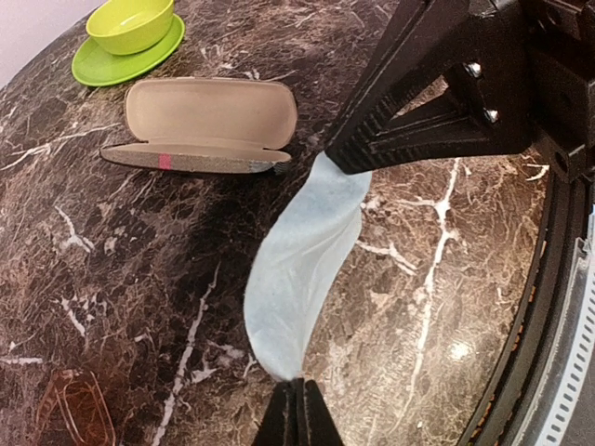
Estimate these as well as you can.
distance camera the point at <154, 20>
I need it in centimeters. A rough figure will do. It's about 28 cm away.
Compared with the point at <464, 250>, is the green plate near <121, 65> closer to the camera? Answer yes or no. No
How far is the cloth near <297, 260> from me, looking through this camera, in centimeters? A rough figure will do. Its depth is about 11 cm.
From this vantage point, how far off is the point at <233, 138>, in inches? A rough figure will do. Approximately 11 in.
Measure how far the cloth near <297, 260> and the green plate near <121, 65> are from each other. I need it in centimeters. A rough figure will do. Roughly 35 cm.
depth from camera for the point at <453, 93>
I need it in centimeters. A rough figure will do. It's 11 cm away.
